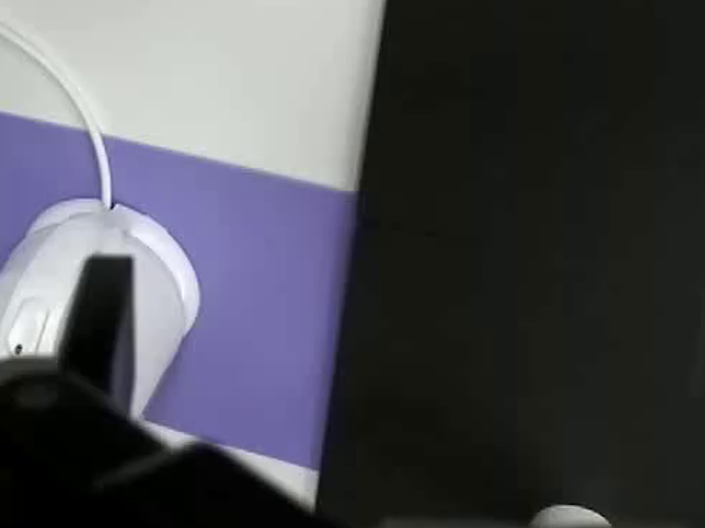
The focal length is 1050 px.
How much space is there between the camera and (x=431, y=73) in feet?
1.990

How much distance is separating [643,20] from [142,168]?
1.062 ft

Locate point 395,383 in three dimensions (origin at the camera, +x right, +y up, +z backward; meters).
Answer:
(0.028, -0.083, -0.754)

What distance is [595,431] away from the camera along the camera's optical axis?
73.8cm

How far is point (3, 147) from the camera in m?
0.706

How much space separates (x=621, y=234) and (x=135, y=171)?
1.012 ft

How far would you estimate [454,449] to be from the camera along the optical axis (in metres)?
0.778

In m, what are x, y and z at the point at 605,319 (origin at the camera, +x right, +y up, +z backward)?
(0.154, -0.033, -0.682)

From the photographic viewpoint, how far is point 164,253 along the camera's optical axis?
704 mm

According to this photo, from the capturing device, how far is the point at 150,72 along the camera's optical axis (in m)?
0.646

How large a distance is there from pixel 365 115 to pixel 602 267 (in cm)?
17.0

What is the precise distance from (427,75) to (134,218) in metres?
0.230

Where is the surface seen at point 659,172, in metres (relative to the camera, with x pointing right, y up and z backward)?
(0.170, 0.052, -0.614)

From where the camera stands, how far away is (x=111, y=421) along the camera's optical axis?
0.112 m

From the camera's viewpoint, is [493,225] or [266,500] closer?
[266,500]

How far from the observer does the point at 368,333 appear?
28.78 inches

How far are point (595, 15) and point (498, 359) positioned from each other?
0.814 ft

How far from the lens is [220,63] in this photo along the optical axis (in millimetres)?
633

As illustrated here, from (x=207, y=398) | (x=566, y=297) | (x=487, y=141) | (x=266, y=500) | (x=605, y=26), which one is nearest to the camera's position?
(x=266, y=500)

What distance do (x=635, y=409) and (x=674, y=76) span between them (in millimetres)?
238

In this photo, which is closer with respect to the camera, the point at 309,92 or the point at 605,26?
the point at 605,26

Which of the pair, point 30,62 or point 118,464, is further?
point 30,62

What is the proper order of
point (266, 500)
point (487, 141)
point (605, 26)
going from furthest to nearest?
point (487, 141) → point (605, 26) → point (266, 500)
